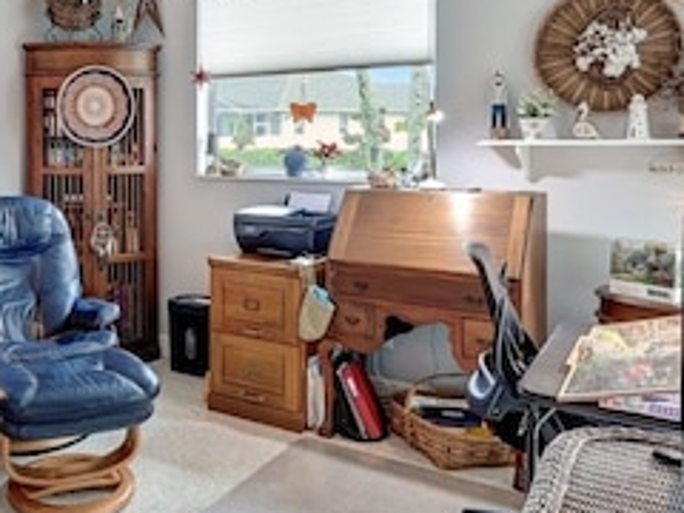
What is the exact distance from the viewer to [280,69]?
4023mm

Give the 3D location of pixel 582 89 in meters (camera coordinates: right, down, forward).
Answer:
(0.94, -0.73, 3.45)

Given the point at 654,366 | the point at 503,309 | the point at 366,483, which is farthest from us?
the point at 366,483

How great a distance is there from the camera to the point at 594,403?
1805 millimetres

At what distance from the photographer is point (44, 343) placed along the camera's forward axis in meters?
3.05

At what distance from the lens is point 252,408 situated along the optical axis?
11.8ft

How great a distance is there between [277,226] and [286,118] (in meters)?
0.76

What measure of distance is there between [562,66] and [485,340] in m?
1.22

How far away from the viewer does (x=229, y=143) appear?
166 inches

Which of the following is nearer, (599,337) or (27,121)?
(599,337)

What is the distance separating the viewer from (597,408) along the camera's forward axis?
1806mm

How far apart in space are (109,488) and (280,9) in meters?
2.58

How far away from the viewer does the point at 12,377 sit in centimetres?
250

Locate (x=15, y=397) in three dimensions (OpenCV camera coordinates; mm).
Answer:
(-1112, 495, 2401)

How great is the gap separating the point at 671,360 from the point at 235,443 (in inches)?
73.5

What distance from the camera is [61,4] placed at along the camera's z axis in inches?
152

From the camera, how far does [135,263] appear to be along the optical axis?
13.7 feet

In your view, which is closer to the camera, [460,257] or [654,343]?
[654,343]

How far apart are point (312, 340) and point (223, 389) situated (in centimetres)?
53

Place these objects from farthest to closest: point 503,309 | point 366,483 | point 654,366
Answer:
point 366,483
point 503,309
point 654,366

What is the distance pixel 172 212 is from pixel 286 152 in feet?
2.65

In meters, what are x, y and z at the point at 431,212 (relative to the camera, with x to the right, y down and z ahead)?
(0.34, -0.21, 3.41)

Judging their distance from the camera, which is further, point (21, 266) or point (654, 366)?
point (21, 266)
